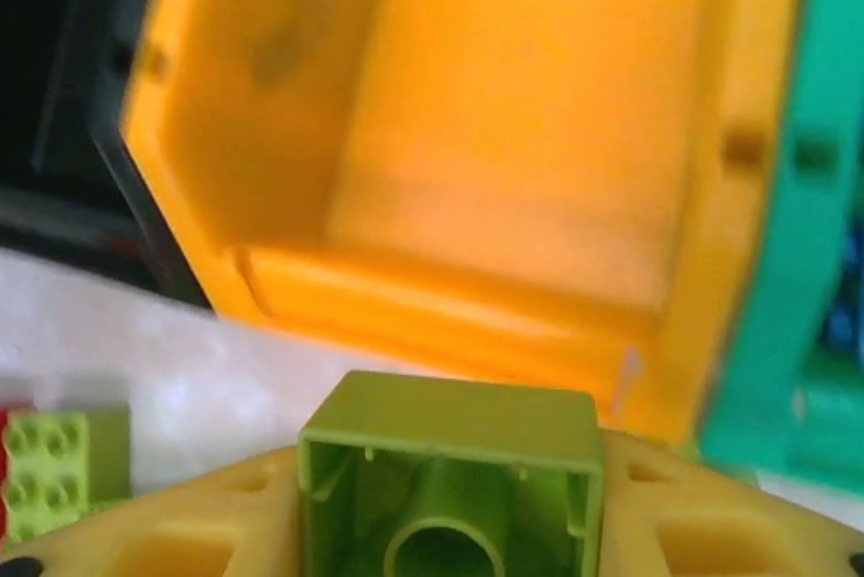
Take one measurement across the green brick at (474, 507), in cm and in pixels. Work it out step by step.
Actual size ≈ 3.0 cm
Opposite edges: (303, 507), (601, 507)
Apparent size = 601 - 303 = 298 px
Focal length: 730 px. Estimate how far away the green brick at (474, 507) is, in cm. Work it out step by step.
Depth = focal length * actual size / apparent size = 730 * 3.0 / 298 = 7.3 cm
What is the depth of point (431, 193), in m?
0.209
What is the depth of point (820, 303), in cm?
11.3
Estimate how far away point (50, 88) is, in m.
0.264
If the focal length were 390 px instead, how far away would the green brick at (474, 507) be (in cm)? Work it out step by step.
Depth = focal length * actual size / apparent size = 390 * 3.0 / 298 = 3.9 cm
